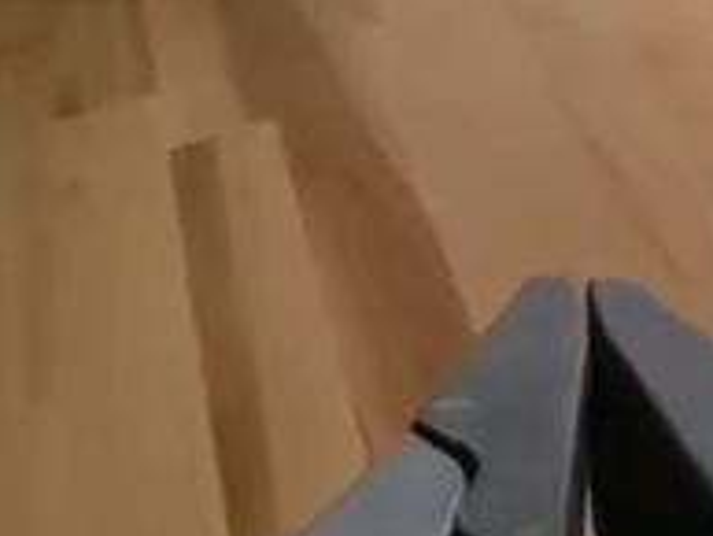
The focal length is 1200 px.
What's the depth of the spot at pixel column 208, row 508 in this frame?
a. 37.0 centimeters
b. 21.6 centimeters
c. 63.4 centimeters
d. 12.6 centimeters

a. 37.0 centimeters

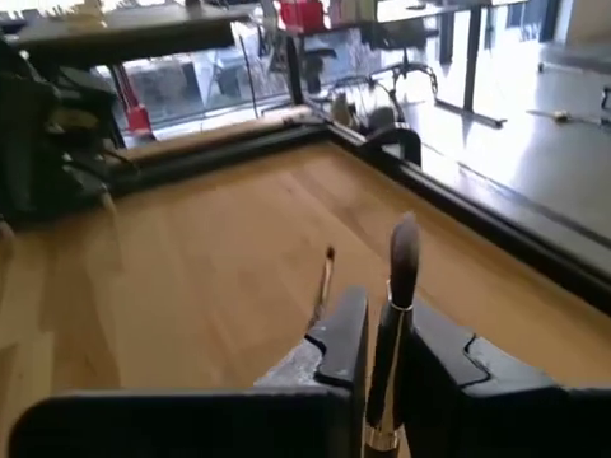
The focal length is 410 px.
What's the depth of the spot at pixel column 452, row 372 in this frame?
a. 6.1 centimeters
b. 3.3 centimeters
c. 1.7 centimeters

a. 6.1 centimeters

